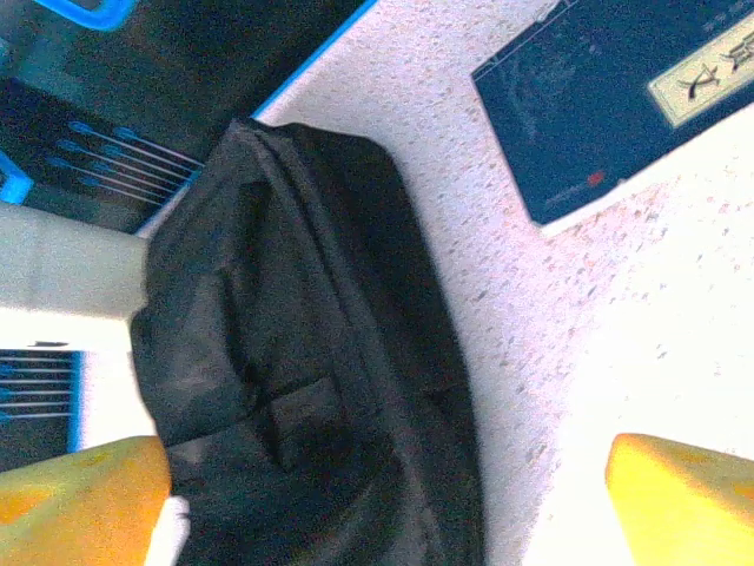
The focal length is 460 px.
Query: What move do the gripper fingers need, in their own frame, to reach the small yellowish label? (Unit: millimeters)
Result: right by 153 millimeters; up by 70 millimeters; forward by 163 millimeters
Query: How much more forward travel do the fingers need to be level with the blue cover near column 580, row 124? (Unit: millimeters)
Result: ~195 millimeters
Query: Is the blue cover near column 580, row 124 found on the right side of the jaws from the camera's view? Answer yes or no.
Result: yes
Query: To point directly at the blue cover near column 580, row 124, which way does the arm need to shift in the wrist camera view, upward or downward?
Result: up
